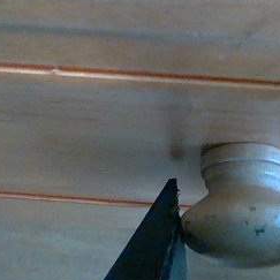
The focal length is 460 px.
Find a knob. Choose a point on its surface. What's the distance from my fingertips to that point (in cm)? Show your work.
Where the fingertips would meet: pixel (228, 191), depth ~ 10.0 cm
Knob: pixel (246, 217), depth ~ 7.8 cm
Forward = object depth - fingertip depth = 7.8 - 10.0 = -2.2 cm
Right of the fingertips ~ 0.1 cm
Down from the fingertips ~ -0.1 cm
Straight-line distance = sqrt(forward**2 + right**2 + down**2) = sqrt((-2.2)**2 + 0.1**2 + (-0.1)**2) = 2.2 cm
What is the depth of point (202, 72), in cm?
6.5
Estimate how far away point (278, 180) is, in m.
0.086
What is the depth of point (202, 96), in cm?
7.1
